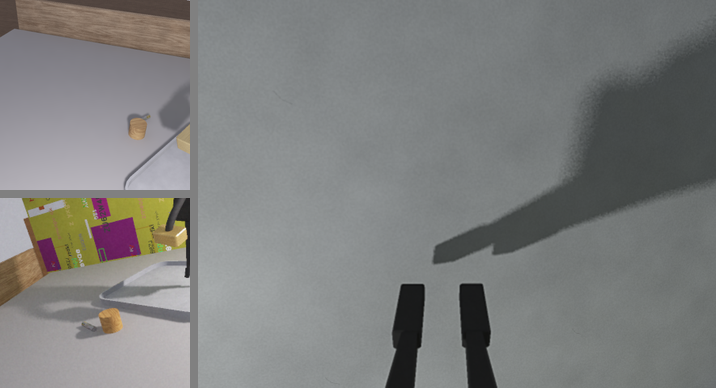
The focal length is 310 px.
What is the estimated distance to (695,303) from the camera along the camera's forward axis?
6.49 inches

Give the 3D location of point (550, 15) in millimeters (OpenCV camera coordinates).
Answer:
(35, -66, 113)

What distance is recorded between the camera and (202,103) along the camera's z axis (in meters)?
0.10

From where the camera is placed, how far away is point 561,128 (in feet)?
0.41

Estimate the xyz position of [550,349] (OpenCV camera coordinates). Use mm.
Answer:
(46, 76, 150)

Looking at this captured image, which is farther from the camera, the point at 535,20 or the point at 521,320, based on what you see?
the point at 521,320

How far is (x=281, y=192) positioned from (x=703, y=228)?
7.52 inches

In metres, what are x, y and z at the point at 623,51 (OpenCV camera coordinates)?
(0.066, -0.057, 0.123)

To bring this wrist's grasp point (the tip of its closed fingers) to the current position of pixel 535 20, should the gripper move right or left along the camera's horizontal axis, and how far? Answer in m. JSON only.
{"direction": "right", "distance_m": 0.034}

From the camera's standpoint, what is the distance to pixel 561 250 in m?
0.14

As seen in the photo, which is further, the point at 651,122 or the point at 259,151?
the point at 651,122

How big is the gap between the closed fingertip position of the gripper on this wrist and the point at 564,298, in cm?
6.6

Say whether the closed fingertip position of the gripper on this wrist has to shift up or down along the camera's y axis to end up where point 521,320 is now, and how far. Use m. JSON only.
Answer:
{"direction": "down", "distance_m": 0.023}

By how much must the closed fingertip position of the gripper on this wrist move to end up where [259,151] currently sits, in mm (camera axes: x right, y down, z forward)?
(-61, -50, -9)

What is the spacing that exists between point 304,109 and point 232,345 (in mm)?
93

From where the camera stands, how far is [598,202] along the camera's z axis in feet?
0.45

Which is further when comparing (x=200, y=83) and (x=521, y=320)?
(x=521, y=320)

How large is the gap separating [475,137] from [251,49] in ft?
0.26

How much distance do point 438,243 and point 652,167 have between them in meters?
0.10

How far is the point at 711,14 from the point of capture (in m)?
0.13

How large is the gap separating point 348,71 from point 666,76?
0.420 feet

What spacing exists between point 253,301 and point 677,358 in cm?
21.3

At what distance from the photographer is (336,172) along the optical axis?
11.0 centimetres

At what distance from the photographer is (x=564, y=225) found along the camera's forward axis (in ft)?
0.44

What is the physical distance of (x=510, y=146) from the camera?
0.12 meters
